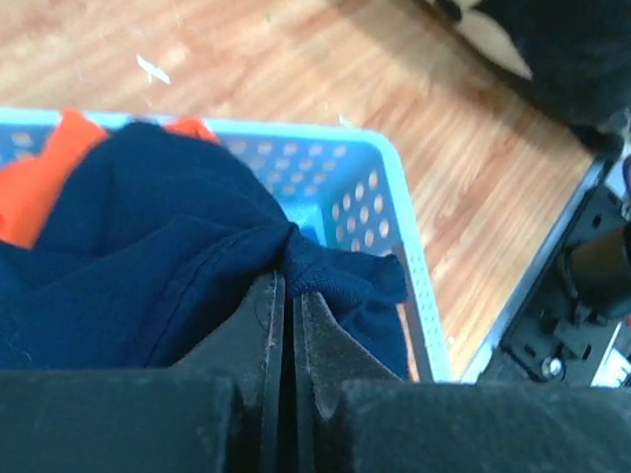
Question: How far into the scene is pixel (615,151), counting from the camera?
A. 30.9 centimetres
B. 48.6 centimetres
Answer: B. 48.6 centimetres

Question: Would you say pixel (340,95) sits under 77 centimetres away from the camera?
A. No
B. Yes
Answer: B. Yes

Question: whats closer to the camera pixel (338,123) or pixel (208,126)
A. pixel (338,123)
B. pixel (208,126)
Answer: B. pixel (208,126)

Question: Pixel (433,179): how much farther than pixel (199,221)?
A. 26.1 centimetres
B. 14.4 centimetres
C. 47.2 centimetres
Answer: A. 26.1 centimetres

